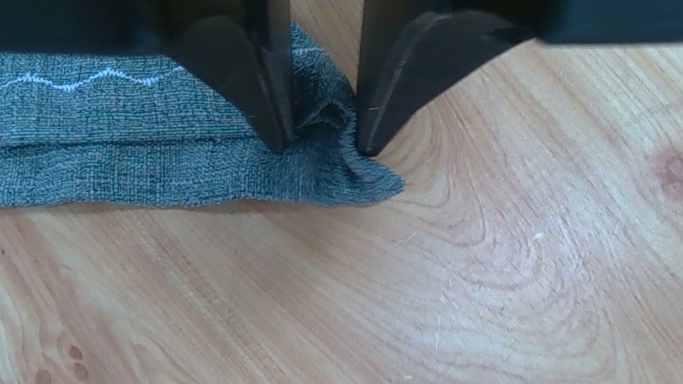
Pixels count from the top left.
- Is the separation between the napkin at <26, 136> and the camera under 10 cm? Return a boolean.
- false
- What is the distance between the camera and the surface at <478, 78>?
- roughly 15.5 cm
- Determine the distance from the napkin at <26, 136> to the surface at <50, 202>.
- roughly 2.0 cm
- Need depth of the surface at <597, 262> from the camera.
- roughly 14.6 cm
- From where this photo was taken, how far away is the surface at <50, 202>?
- roughly 15.3 cm
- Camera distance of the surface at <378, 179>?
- roughly 14.7 cm
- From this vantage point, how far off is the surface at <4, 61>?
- roughly 15.7 cm
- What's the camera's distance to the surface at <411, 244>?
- roughly 14.9 cm
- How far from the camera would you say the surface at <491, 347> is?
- roughly 14.3 cm
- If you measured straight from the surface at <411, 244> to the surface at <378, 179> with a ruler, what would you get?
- roughly 1.9 cm
